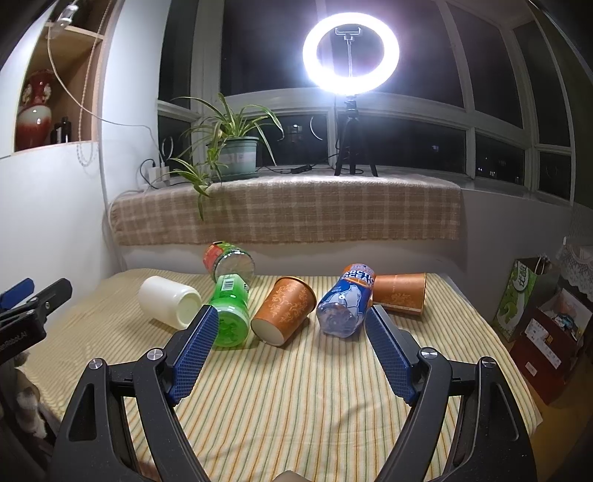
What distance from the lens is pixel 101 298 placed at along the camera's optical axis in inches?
14.74

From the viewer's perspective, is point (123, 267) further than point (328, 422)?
Yes

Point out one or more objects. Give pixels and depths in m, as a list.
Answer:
- red-labelled bottle (228, 261): 0.396 m
- striped table (296, 389): 0.223 m
- green bottle (229, 314): 0.271 m
- blue Arctic Ocean bottle (344, 305): 0.279 m
- checked windowsill (288, 207): 0.465 m

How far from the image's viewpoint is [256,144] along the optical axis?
0.594 metres

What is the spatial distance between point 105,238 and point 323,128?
1.113 metres

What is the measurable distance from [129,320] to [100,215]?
386 millimetres

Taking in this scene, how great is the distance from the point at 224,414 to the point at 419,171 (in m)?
1.348

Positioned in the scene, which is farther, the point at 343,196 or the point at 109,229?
the point at 109,229

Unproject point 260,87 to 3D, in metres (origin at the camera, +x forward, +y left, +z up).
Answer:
(1.029, 0.173, 0.878)

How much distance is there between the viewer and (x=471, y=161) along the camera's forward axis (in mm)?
1017

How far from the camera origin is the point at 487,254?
458 millimetres

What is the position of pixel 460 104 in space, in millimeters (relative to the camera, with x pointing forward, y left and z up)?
(923, -1058, 890)

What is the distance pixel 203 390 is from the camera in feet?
0.707

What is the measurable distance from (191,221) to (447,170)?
1387 millimetres

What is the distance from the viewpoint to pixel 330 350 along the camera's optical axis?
0.919 ft

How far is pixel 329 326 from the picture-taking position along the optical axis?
29.4 cm

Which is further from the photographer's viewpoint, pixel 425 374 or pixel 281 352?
pixel 281 352

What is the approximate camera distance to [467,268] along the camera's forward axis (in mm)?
480
